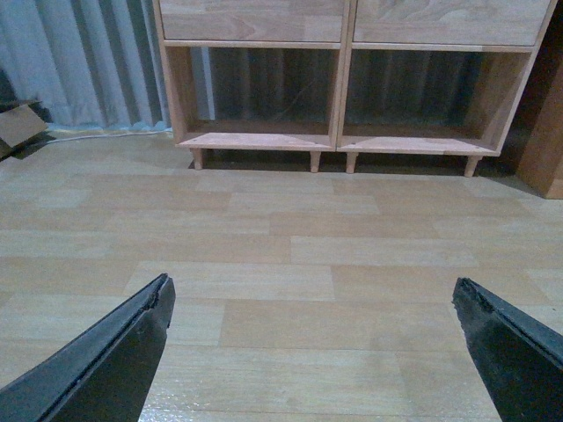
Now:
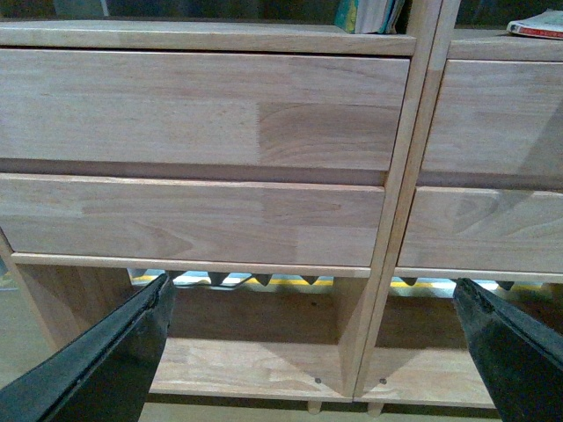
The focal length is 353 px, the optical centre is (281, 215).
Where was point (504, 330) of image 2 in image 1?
on the gripper
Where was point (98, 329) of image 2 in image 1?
on the gripper
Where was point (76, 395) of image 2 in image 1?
on the gripper
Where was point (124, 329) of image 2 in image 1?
on the gripper
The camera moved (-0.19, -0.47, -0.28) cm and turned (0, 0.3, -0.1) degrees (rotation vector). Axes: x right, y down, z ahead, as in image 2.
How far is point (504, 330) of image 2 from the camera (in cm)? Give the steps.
Match in image 1: it moves with the camera, so can't triangulate
Depth ~ 8.1 cm
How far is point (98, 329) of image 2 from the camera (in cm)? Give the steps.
Match in image 1: it moves with the camera, so can't triangulate
Depth ~ 7.5 cm
